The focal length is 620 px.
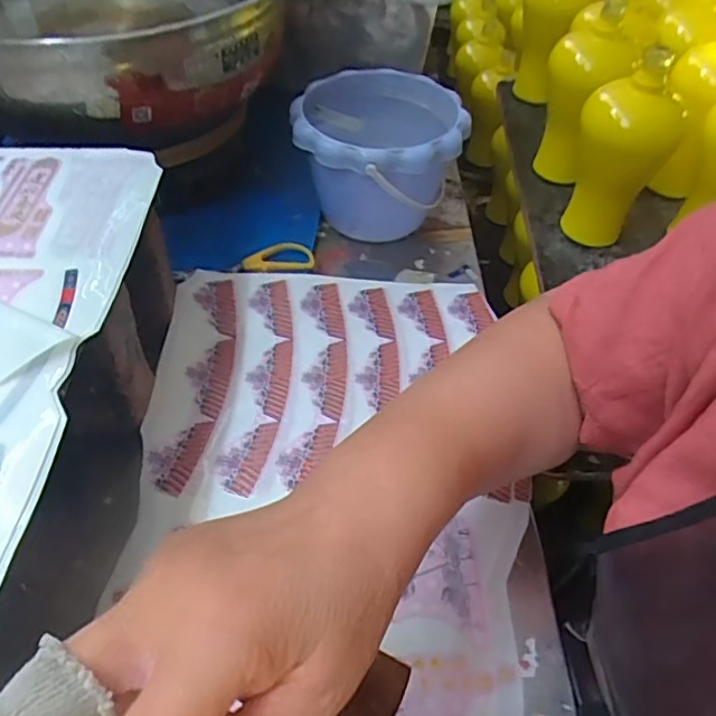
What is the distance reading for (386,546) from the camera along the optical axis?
0.226 meters

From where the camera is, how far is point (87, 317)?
1.121ft

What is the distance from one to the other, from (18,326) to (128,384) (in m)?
0.091

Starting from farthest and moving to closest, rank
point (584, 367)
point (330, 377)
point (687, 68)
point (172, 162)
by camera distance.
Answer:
point (687, 68)
point (172, 162)
point (330, 377)
point (584, 367)

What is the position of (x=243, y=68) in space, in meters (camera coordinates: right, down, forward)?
(-0.090, -0.228, 0.492)

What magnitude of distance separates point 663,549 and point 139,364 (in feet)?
1.094

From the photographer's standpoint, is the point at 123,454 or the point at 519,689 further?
the point at 123,454

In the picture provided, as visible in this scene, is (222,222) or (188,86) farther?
(222,222)

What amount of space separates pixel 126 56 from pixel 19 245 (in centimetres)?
16.8

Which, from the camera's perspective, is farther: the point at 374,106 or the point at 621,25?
the point at 621,25

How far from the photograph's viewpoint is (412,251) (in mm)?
599

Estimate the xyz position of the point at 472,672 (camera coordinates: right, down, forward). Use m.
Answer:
(0.065, 0.179, 0.354)

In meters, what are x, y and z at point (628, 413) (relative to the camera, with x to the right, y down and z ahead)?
(0.139, 0.028, 0.320)

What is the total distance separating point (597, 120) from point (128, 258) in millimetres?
507

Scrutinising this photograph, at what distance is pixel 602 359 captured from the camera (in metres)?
0.308

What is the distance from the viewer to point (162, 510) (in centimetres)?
41.3

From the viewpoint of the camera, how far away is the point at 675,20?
87.1 centimetres

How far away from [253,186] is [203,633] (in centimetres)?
51.6

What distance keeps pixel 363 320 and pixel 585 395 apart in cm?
24.6

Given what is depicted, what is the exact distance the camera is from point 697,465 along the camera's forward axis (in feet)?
0.836

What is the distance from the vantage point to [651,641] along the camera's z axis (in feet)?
0.803

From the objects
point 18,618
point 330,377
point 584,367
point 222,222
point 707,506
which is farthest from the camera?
point 222,222

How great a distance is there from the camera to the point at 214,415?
1.535 ft
